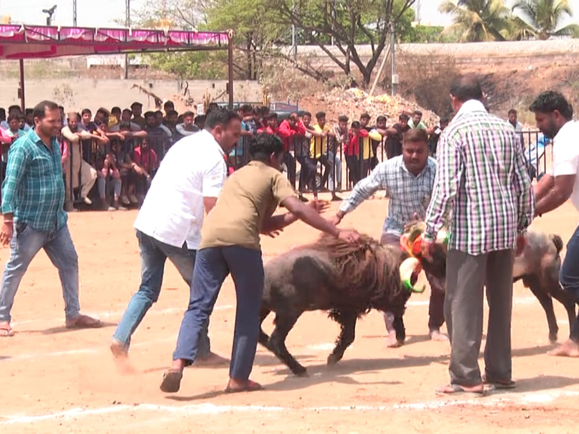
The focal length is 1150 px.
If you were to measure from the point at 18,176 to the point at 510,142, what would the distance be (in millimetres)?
4550

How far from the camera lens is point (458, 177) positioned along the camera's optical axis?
706 cm

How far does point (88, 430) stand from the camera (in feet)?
21.8

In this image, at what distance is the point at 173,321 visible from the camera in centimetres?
1055

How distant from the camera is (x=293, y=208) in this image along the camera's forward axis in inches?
294

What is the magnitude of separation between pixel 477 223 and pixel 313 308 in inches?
72.3

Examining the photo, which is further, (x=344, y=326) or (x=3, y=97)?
(x=3, y=97)

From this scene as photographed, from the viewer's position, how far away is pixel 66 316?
33.9ft

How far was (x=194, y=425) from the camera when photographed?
6.70 metres

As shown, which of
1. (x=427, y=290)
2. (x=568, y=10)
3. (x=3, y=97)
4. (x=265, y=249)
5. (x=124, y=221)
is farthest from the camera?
(x=568, y=10)

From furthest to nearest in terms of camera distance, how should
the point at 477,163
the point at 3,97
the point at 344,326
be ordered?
the point at 3,97, the point at 344,326, the point at 477,163

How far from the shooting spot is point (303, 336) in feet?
32.6

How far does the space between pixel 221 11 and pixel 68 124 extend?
34731mm

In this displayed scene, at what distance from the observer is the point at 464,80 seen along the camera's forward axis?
7485mm

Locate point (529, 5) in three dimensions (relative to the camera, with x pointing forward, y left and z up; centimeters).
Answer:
(7492, -1563, 1379)

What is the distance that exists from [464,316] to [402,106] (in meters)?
39.2

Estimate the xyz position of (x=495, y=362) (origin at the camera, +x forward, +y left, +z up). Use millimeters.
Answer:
(7509, -1345, -951)

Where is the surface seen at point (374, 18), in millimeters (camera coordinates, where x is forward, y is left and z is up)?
(55280, -4096, 9539)

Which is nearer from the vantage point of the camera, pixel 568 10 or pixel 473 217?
pixel 473 217

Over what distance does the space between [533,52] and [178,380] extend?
51.8 meters

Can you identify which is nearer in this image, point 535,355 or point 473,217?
point 473,217

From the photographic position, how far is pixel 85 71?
5907 cm

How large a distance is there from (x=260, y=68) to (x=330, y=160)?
28783mm
